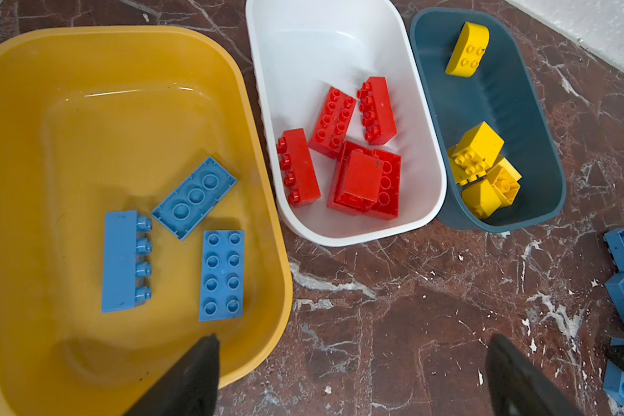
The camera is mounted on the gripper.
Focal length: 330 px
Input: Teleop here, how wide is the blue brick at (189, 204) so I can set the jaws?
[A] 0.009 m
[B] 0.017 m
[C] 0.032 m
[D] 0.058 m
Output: [C] 0.032 m
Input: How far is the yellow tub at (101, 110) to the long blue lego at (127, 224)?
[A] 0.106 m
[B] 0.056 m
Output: [A] 0.106 m
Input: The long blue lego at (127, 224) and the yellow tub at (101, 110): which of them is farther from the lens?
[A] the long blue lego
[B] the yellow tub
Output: [B] the yellow tub
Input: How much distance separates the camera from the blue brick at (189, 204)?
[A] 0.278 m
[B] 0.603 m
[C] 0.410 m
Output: [A] 0.278 m
